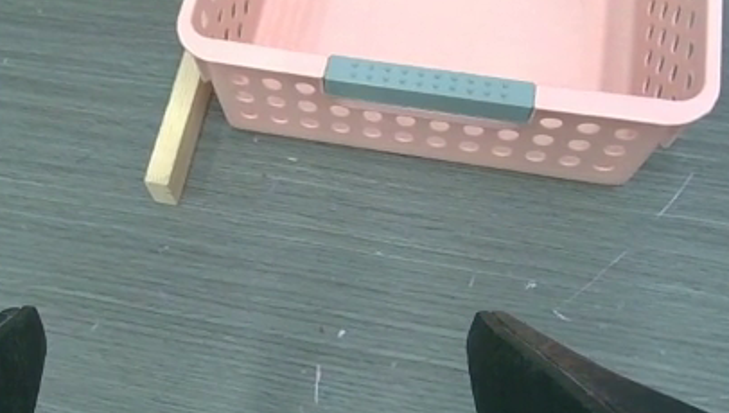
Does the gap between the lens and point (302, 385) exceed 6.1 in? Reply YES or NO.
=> YES
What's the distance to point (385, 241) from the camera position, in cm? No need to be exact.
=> 37 cm.
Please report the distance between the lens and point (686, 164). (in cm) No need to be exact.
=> It's about 38 cm away.
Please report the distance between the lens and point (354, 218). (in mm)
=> Roughly 370 mm from the viewpoint.
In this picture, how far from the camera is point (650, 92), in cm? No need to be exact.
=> The camera is 37 cm from point (650, 92).
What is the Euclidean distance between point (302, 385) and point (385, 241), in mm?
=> 77 mm
